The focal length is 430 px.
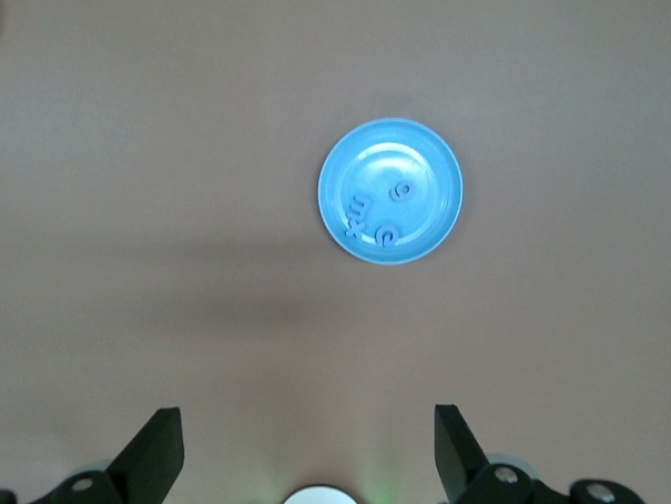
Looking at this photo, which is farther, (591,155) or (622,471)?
(622,471)

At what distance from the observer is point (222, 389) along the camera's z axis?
2.224 ft

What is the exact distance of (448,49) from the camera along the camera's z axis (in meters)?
0.569

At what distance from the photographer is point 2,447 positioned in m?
0.716

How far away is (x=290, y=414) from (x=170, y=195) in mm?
384

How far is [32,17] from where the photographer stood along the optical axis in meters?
0.582

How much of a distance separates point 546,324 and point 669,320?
0.180m

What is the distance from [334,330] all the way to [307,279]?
0.291 ft

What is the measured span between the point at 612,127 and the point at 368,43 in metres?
0.350

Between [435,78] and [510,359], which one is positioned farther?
[510,359]

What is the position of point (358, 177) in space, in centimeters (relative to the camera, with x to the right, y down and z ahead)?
(3.2, -10.5, 60.2)

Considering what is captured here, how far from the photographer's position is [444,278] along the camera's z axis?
2.065ft

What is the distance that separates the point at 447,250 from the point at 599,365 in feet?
0.982

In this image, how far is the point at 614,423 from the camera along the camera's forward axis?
26.13 inches

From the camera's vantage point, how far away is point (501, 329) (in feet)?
2.103

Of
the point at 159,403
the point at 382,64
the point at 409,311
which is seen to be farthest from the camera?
the point at 159,403

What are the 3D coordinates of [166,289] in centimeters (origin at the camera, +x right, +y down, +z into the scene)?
(-25.6, 5.6, 65.0)

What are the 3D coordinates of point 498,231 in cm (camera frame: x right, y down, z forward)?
(23.3, -2.9, 61.3)

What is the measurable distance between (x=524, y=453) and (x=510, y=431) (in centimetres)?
4.7

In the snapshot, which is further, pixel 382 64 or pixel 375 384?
pixel 375 384

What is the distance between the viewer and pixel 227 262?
63.8cm

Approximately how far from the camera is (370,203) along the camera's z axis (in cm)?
60.8

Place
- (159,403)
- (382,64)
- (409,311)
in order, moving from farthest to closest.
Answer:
(159,403), (409,311), (382,64)
